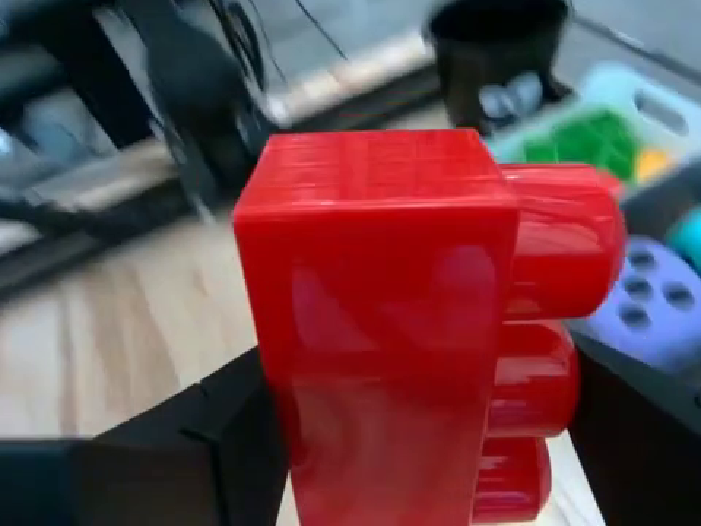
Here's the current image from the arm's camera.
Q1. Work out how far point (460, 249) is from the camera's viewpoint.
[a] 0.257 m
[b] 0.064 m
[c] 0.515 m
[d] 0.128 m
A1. b

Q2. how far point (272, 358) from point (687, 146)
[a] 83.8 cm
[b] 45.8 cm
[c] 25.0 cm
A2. b

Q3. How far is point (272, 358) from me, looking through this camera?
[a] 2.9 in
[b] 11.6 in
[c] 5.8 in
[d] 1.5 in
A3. a

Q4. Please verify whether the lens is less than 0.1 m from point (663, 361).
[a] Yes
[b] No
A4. b

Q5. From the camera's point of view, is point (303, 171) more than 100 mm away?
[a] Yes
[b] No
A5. b

